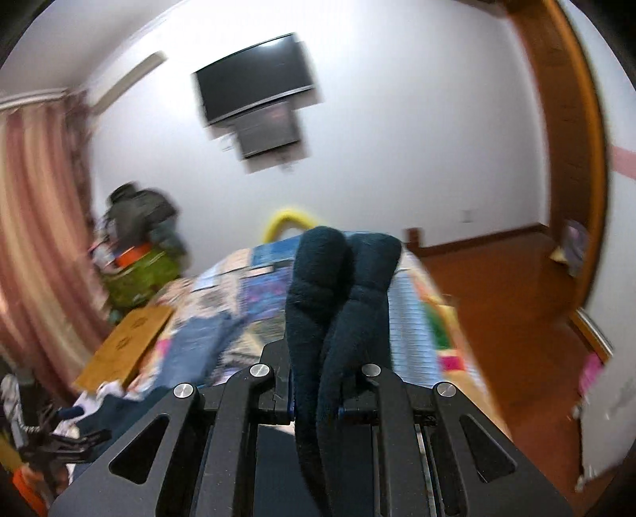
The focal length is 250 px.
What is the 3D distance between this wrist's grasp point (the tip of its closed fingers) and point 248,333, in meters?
0.520

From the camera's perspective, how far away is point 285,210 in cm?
163.9

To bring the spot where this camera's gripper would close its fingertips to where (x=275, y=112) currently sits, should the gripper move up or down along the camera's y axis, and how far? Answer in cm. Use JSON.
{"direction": "up", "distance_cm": 95.7}

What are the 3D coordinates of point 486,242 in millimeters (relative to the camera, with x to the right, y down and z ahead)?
(1392, -170, 1587)

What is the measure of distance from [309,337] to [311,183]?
1.561 meters

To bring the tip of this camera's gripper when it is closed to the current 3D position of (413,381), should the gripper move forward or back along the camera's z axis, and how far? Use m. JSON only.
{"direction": "forward", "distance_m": 0.195}

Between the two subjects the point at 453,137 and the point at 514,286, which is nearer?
the point at 514,286

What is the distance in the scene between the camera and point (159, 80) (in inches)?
48.35

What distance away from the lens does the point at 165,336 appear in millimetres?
708

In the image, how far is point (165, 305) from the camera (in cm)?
112.4

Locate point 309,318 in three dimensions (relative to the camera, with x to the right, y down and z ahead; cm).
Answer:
(-0.1, 1.9, 8.4)

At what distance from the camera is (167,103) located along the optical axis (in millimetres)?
1325

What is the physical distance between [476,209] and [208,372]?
1890 millimetres

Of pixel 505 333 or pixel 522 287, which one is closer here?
pixel 505 333

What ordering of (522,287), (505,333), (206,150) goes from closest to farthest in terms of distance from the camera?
(505,333), (522,287), (206,150)

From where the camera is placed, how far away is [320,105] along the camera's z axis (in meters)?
1.313

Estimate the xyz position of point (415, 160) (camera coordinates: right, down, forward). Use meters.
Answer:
(0.685, -0.673, 1.407)

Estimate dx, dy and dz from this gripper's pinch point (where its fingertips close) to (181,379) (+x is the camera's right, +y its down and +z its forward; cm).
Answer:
(-32.5, 25.1, 37.4)

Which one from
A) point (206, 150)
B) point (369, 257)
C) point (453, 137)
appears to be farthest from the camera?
point (206, 150)

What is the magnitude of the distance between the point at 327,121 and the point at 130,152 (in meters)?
1.627

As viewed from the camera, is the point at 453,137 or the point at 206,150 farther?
the point at 206,150

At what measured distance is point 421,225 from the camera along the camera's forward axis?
1596 millimetres

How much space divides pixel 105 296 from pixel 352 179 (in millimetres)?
2130

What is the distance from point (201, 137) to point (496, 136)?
2133mm

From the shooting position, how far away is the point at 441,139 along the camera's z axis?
1.320m

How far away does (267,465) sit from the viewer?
232mm

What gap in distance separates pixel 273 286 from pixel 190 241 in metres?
1.294
